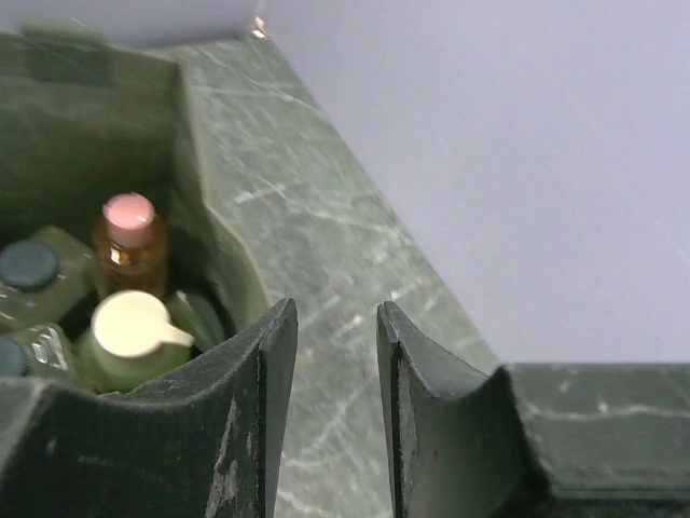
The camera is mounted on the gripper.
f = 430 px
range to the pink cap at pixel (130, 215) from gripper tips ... 22.8 centimeters
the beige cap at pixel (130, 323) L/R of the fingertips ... left
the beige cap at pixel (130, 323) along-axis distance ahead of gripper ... 6.8 centimeters
